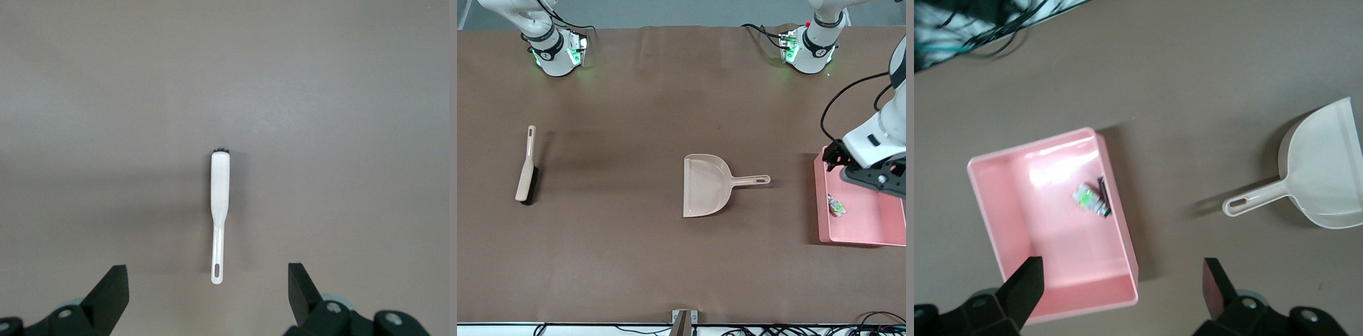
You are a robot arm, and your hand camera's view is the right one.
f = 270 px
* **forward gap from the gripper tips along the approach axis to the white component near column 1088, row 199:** 16in
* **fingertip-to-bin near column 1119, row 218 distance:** 13in
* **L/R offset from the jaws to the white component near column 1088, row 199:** Left by 4in
